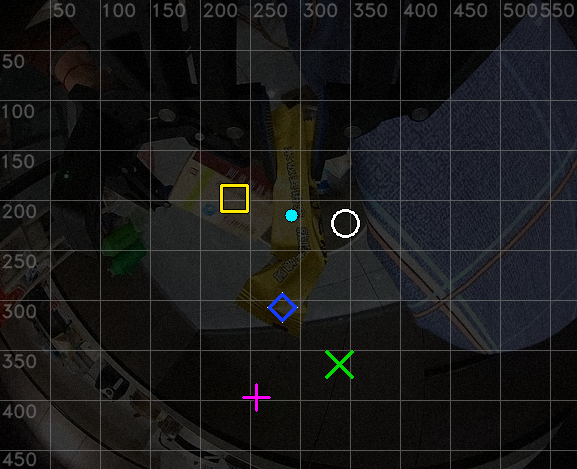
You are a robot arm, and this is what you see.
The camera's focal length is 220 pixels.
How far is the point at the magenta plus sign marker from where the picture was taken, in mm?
750 millimetres.
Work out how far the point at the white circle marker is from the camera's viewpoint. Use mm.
303 millimetres.
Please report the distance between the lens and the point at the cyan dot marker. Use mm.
117 millimetres.
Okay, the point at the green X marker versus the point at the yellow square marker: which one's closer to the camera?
The point at the yellow square marker.
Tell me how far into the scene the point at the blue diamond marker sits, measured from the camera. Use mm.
117 millimetres.
